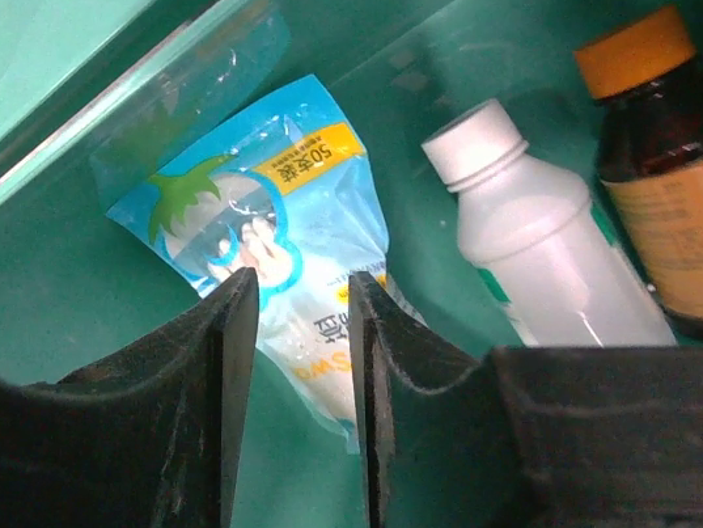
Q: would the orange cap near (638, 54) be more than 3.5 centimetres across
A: No.
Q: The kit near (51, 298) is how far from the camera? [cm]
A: 15.7 centimetres.
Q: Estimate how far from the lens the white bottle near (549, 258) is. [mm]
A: 156 millimetres.
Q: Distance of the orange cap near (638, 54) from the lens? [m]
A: 0.142 metres.
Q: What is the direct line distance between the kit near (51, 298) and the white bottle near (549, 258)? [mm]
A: 153 millimetres.
